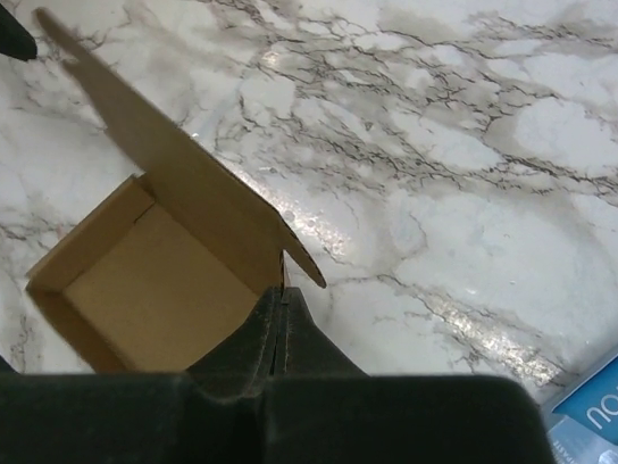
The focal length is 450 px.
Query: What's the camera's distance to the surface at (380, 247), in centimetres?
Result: 28.0 centimetres.
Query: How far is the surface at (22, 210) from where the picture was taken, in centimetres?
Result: 32.5 centimetres.
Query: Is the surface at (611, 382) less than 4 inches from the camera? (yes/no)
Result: No.
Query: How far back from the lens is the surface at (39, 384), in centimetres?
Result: 3.4 centimetres.
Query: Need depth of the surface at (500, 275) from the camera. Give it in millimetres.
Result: 266 millimetres.
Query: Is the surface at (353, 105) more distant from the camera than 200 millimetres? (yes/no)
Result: Yes.
